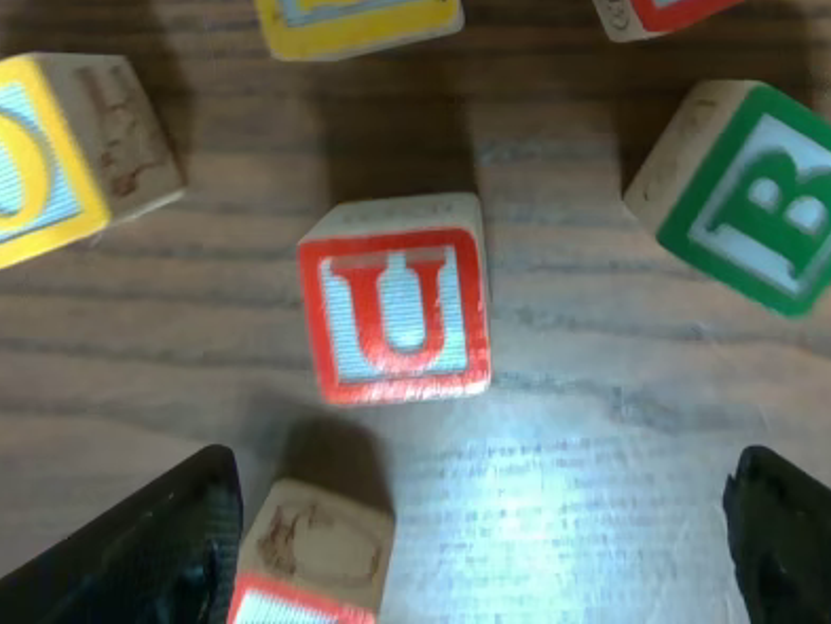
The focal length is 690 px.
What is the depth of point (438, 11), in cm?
10.3
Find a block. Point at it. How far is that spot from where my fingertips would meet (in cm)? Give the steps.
Where the fingertips would meet: at (472, 487), depth ≈ 9.5 cm
Block: at (758, 193), depth ≈ 10.9 cm
Ahead = object depth - fingertip depth = 10.9 - 9.5 = 1.4 cm
Right of the fingertips ≈ 4.5 cm
Down from the fingertips ≈ -4.2 cm
Total distance = √(ahead² + right² + down²) = √(1.4² + 4.5² + (-4.2)²) = 6.3 cm
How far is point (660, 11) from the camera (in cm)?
10.3
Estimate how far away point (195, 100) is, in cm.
13.7
